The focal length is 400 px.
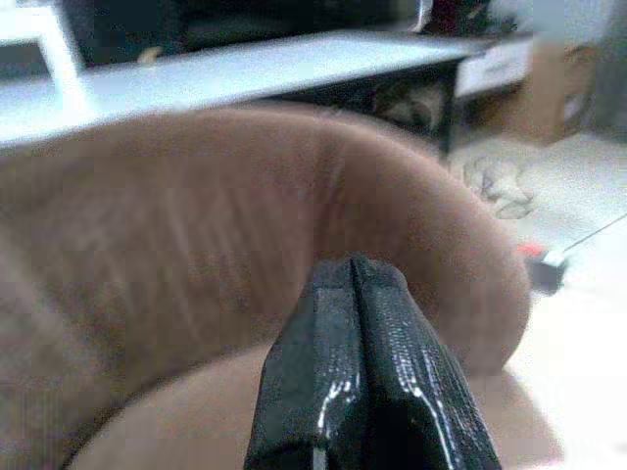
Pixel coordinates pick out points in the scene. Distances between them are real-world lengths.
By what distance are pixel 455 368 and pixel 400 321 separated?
11 millimetres

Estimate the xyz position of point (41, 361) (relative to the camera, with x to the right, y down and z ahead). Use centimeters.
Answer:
(-33.8, 15.2, 48.8)

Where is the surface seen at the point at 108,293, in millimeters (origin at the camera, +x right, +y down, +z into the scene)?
(-285, 76, 545)

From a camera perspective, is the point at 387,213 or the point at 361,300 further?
the point at 387,213

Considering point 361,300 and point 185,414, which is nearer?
point 361,300

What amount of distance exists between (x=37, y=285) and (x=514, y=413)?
0.64m

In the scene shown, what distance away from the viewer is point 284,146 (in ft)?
1.99

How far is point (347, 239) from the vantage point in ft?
2.00

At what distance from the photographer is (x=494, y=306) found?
0.53 m

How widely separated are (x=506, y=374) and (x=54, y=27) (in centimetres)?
132.7

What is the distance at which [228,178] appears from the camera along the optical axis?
23.30 inches

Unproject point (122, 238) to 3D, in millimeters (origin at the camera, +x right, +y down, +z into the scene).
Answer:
(-267, 1, 548)

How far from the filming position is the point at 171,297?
583 mm

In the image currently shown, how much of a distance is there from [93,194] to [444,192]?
47.6 centimetres

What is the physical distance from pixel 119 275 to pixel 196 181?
16.8 cm

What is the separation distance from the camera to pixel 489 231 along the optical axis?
521 millimetres

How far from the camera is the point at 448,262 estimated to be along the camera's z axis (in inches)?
21.43

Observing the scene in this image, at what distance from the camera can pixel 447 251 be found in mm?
543

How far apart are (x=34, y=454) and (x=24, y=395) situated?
0.234 feet

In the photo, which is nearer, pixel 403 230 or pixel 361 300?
pixel 361 300

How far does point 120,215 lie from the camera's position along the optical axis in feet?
1.80
